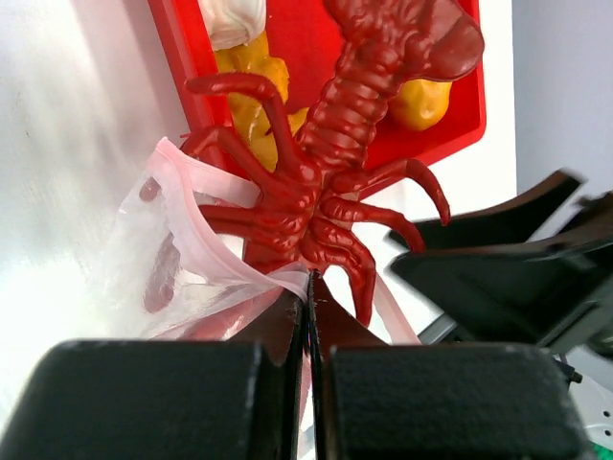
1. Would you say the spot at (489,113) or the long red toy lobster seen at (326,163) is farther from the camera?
The spot at (489,113)
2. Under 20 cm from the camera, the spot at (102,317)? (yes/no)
No
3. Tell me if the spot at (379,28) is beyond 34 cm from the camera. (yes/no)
No
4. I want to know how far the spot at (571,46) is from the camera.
55.0 cm
